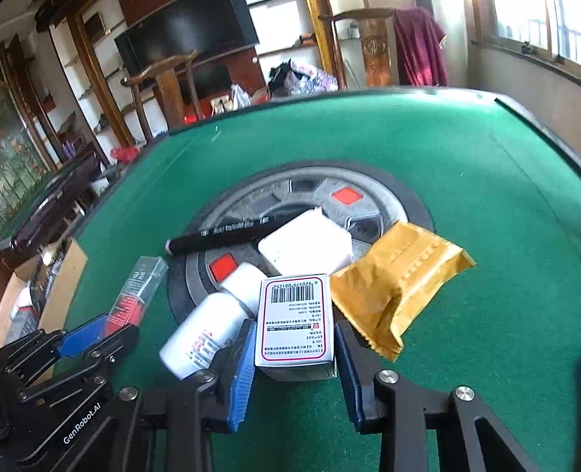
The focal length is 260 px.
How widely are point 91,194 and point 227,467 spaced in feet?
10.288

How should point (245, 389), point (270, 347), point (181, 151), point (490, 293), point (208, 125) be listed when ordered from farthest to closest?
1. point (208, 125)
2. point (181, 151)
3. point (490, 293)
4. point (270, 347)
5. point (245, 389)

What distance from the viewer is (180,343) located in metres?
0.127

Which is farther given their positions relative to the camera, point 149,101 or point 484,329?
point 149,101

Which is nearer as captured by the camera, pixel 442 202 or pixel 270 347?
pixel 270 347

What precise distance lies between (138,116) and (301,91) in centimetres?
113.7

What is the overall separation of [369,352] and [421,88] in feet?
1.855

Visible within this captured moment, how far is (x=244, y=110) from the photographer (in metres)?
0.545

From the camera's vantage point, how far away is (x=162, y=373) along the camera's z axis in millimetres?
150

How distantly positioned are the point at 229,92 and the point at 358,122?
82.13 inches

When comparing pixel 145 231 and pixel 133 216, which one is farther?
pixel 133 216

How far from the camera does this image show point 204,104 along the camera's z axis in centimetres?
210.2

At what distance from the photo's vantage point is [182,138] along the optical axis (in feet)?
1.823

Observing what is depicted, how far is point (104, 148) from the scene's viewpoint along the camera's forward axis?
2.350 metres

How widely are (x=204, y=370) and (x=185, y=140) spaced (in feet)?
1.859

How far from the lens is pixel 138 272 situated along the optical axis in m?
0.194

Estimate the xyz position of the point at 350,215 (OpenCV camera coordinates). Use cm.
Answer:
(5.0, -1.8, 21.5)

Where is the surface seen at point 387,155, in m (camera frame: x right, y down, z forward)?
(0.110, -0.094, 0.275)

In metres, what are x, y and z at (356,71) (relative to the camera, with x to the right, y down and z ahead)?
(0.503, -1.296, 1.710)

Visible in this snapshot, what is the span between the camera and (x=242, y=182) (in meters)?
0.304

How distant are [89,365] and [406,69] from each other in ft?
4.094

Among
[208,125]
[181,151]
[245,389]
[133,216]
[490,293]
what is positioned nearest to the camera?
[245,389]

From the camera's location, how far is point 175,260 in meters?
0.232
